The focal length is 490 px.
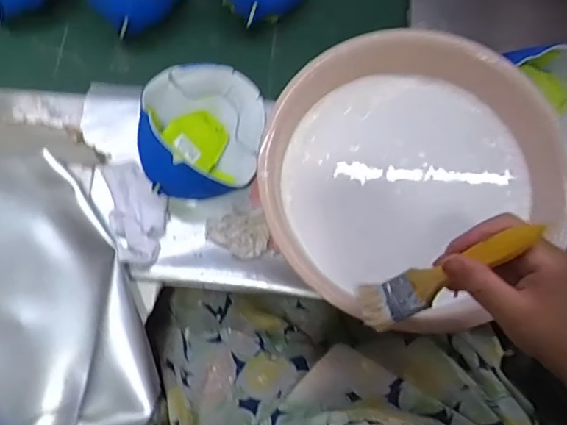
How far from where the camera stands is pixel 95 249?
22.42 inches

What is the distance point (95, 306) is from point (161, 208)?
136 mm

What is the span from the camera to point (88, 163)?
0.61 meters

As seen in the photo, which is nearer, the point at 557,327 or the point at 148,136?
the point at 557,327

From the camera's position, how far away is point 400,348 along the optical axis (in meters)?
0.61

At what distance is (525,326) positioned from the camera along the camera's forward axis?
358mm

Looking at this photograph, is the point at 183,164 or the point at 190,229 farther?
the point at 190,229

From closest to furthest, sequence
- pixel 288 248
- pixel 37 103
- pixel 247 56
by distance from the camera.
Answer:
1. pixel 288 248
2. pixel 37 103
3. pixel 247 56

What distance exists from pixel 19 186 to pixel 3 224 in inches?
2.01

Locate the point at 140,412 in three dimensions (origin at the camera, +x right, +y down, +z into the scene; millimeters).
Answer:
(-140, 196, 475)

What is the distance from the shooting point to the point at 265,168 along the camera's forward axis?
50.4 centimetres

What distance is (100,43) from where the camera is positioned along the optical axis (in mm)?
702

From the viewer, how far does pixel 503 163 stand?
1.804 feet

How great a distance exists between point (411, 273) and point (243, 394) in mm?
286

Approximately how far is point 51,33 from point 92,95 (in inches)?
5.71

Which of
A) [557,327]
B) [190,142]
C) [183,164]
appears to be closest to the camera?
[557,327]

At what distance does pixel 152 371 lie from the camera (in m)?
0.51

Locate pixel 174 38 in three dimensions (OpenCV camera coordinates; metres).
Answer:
(-0.159, -0.254, 0.711)

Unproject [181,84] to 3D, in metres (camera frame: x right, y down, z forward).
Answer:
(-0.124, -0.156, 0.592)

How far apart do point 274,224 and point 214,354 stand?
250 mm

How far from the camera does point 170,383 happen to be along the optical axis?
60.2 centimetres

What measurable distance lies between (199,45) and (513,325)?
22.10 inches

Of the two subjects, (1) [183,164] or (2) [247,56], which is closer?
(1) [183,164]
